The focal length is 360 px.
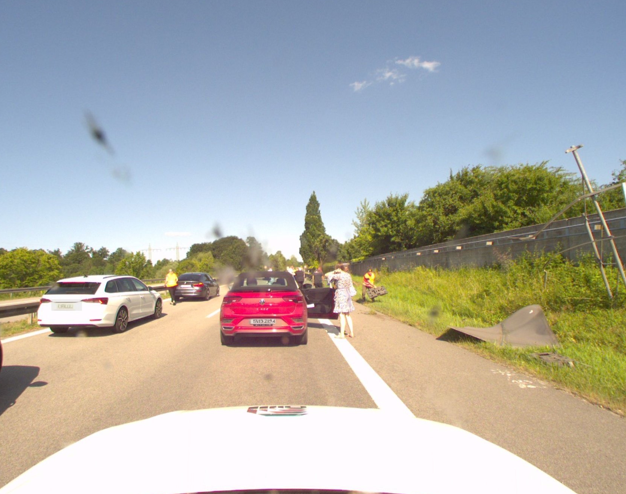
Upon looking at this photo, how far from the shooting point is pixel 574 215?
13894 millimetres

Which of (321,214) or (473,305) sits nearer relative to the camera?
(473,305)

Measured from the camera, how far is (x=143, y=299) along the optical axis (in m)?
10.1

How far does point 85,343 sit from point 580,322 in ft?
35.5

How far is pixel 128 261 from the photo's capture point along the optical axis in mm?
66770

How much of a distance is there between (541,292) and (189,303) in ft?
44.5

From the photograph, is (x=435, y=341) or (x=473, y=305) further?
(x=473, y=305)

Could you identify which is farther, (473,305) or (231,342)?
(473,305)

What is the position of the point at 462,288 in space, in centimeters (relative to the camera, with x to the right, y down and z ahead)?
(558, 160, 1455)

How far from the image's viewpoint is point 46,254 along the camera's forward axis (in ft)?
128

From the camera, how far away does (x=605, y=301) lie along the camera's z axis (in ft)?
29.1

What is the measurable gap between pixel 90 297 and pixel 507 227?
16380 mm

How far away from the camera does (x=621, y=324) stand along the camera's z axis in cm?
785

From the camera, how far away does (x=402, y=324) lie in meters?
10.1

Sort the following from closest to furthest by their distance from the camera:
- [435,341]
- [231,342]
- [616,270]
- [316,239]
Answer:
[231,342] < [435,341] < [616,270] < [316,239]

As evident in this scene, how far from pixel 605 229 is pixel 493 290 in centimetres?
339

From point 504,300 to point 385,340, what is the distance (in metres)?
5.82

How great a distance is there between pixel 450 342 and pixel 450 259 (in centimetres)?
1236

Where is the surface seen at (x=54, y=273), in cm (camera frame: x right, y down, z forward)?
(-2961, 294, 3825)

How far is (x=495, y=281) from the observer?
12.9 metres

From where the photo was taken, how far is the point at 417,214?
2313 cm

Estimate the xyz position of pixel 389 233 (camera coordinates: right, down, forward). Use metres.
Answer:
(6.00, -1.02, 30.77)

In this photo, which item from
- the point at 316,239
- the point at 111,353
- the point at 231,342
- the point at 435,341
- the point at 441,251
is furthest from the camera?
the point at 316,239
